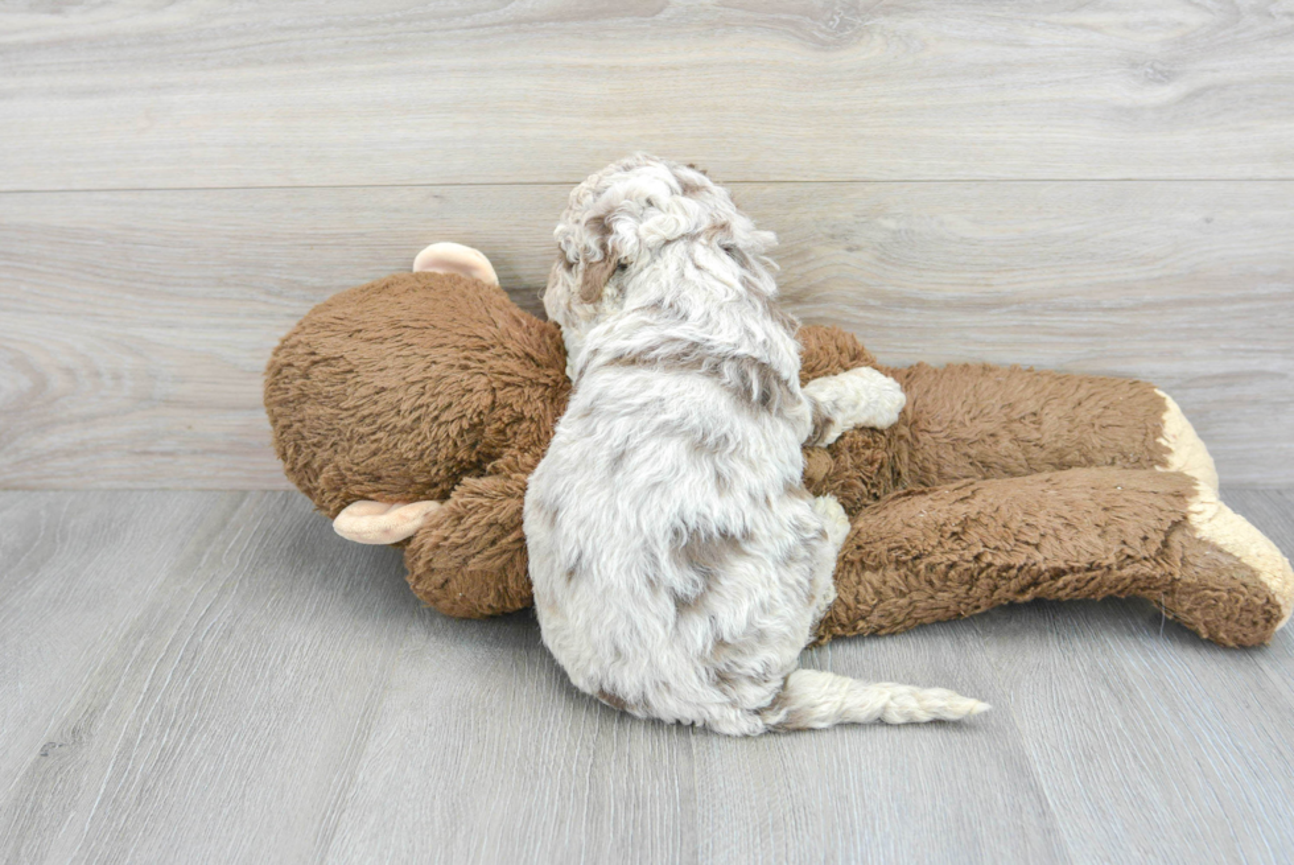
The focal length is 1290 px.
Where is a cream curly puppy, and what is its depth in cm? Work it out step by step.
Pixel: (692, 469)
Edges: (637, 156), (748, 734)
Apparent size = sqrt((748 - 637)**2 + (734 - 156)**2) = 589 px
True size ~ 27.0 cm
Distance from the camera = focal length * true size / apparent size = 1290 * 27.0 / 589 = 59.1 cm
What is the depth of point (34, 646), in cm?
67.3
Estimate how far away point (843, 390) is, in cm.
65.9
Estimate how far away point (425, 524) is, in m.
0.64
